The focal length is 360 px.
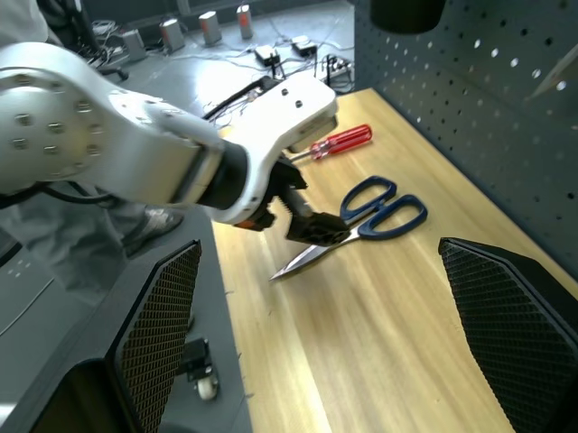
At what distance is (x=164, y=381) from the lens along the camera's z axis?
0.075 meters

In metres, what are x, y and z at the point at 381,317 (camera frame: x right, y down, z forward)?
(0.083, 0.087, 0.304)

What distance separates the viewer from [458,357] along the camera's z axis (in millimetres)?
273

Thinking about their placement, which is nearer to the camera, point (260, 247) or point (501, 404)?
point (501, 404)

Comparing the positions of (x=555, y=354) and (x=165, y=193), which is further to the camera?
(x=165, y=193)

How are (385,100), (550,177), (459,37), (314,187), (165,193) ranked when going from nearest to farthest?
(165,193) → (550,177) → (459,37) → (314,187) → (385,100)

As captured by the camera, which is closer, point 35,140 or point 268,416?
point 35,140

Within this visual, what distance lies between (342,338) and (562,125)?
0.788 feet

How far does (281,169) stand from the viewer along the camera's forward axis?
26.3cm

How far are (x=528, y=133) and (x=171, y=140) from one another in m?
0.295

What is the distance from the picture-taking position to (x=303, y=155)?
468mm

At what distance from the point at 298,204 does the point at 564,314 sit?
0.207m

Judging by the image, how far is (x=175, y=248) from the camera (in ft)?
0.295

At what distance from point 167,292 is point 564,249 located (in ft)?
1.155

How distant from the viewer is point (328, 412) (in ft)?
0.853

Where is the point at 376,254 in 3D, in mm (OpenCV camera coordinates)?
(90, 38, 349)

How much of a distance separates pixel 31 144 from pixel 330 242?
208 millimetres

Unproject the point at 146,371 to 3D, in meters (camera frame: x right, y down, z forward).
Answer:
(-0.026, 0.029, 0.067)

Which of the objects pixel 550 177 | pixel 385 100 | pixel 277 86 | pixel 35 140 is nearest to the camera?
pixel 35 140

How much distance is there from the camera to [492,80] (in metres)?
0.325

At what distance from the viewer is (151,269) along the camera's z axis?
0.076 metres

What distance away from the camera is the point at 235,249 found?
37.6 centimetres

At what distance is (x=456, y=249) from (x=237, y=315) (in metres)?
0.257
